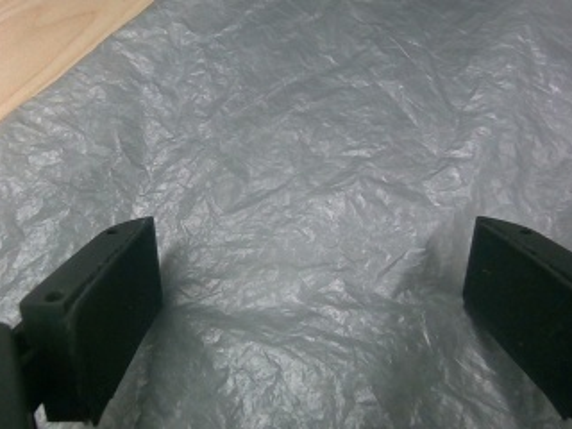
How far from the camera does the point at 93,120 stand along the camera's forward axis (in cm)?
12.8

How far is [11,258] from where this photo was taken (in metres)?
0.104

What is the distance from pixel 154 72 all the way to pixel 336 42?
7.0 cm

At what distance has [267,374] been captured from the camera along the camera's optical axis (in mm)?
93

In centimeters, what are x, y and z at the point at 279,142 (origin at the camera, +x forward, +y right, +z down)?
(12.7, -0.2, -2.4)

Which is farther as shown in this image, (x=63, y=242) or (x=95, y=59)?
(x=95, y=59)

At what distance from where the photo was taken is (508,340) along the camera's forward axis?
8.0 cm

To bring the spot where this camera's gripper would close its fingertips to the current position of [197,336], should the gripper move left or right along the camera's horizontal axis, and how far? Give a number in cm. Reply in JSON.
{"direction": "left", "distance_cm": 2.9}

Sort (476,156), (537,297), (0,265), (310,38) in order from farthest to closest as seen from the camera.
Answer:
1. (310,38)
2. (476,156)
3. (0,265)
4. (537,297)

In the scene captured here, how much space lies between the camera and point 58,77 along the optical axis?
0.137 metres

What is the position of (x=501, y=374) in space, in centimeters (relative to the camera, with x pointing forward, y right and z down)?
(9.7, 5.4, 4.0)

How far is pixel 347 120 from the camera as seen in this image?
132mm

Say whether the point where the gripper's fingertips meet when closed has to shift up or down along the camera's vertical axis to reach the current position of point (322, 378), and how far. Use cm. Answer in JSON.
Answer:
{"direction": "down", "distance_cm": 3.2}

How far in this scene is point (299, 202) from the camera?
0.381 feet

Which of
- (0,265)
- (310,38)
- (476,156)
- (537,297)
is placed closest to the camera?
(537,297)

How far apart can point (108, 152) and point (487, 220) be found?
110 mm

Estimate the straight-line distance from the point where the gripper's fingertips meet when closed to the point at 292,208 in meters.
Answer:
0.011

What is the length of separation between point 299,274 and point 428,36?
0.113m

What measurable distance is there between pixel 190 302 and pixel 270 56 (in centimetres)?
9.6

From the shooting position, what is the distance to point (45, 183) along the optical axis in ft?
0.381

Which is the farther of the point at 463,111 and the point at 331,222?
the point at 463,111

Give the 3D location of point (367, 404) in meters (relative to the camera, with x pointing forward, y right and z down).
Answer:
(0.093, 0.019, 0.045)

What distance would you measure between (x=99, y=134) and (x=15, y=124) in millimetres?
30

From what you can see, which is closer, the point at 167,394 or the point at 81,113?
the point at 167,394

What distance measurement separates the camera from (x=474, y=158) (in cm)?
12.7

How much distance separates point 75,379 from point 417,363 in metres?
0.076

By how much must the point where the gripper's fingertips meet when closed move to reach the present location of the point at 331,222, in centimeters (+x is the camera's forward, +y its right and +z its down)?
(0.0, 0.7, -0.5)
